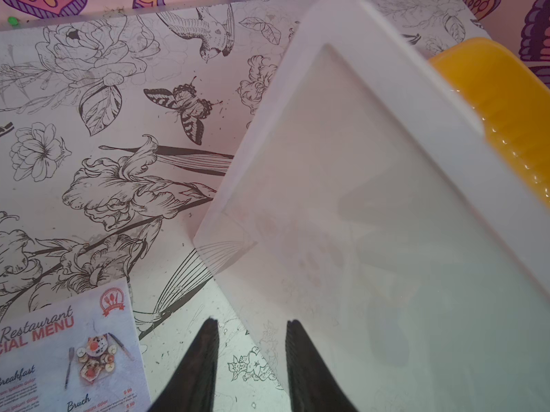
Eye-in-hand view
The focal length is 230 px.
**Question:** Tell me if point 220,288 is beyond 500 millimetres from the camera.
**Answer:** no

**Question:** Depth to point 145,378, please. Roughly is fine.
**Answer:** 195 millimetres

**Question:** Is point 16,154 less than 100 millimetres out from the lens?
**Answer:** no

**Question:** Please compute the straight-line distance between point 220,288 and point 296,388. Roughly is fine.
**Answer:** 166 millimetres

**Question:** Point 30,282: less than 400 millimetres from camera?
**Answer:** yes

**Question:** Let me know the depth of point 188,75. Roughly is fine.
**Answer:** 293 millimetres

